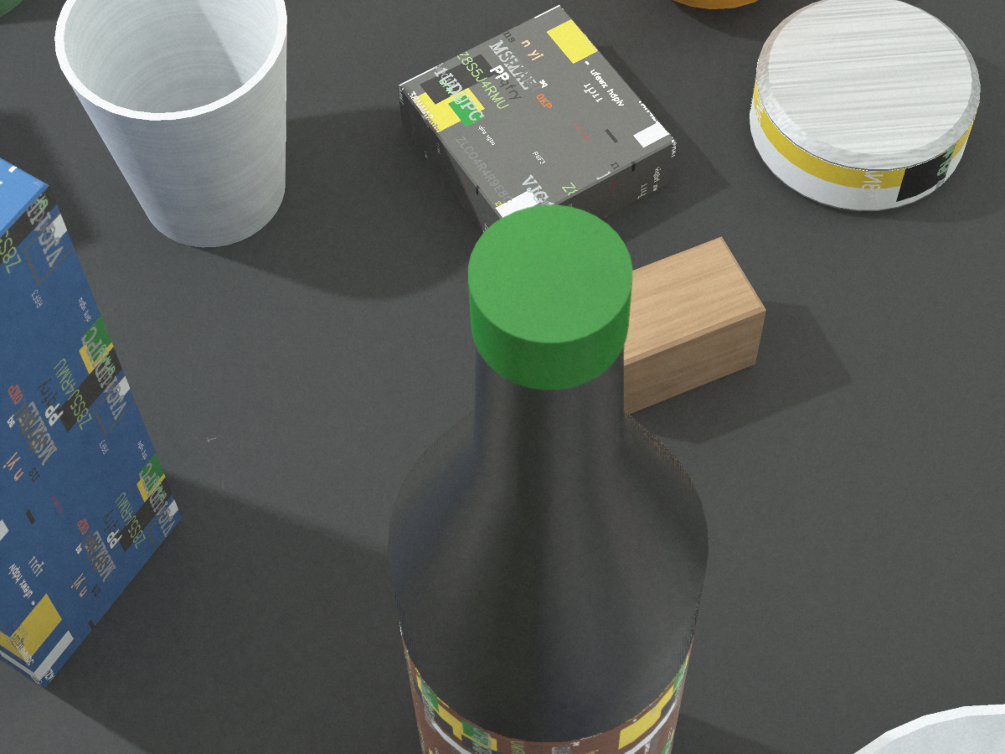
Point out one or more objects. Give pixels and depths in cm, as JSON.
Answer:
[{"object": "can", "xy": [863, 103], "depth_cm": 68.2}, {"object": "bottle", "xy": [548, 519], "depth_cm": 37.9}]

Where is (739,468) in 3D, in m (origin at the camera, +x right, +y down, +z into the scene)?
(0.084, 0.033, 0.645)

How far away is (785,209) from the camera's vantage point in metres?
0.70

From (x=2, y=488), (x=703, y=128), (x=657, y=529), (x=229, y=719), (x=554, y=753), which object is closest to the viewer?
(x=657, y=529)

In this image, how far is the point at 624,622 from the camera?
1.321 ft

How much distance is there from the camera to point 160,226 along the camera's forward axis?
69.3 centimetres

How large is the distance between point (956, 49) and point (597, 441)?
39.2cm

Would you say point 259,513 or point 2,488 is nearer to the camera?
point 2,488

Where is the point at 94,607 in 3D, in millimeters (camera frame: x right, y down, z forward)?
(-138, 78, 611)

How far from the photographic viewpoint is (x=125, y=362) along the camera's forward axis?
0.67 m

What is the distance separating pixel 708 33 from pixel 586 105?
0.08m

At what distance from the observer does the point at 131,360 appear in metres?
0.67

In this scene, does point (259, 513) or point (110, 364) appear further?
point (259, 513)

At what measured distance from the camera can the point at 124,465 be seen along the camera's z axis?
1.902ft

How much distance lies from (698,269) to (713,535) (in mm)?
94

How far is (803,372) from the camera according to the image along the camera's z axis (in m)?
0.66

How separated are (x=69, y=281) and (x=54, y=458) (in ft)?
0.22

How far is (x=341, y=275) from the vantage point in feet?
2.26
